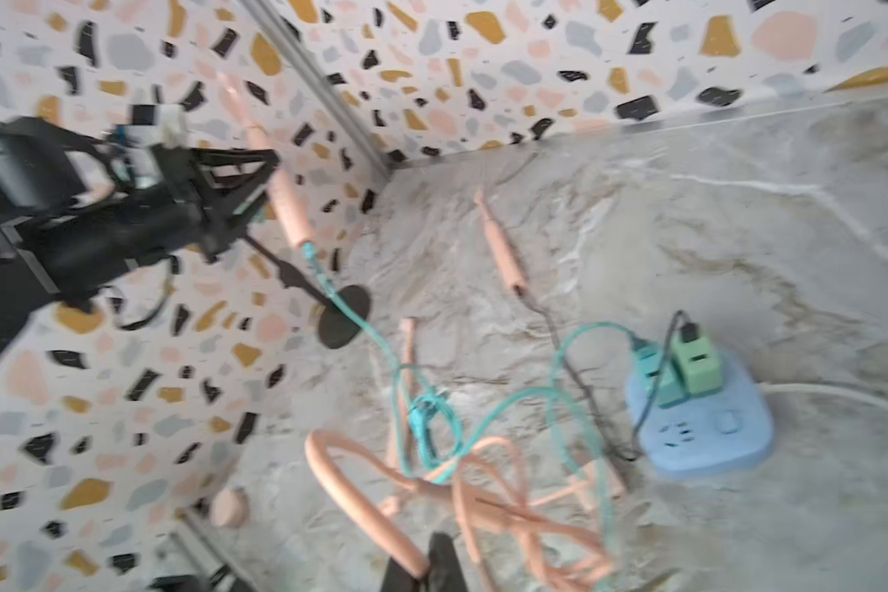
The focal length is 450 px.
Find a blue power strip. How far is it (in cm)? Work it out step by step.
Pixel: (701, 440)
Endpoints: (659, 473), (759, 389)
Size in the image = sqrt((759 - 659)**2 + (473 - 389)**2) = 131 px
Real size ~ 10.2 cm
Distance = focal length * real size / size in the image = 450 * 10.2 / 131 = 35.0 cm
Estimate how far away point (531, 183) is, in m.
0.691
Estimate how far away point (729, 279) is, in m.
0.451
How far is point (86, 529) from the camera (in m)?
0.670
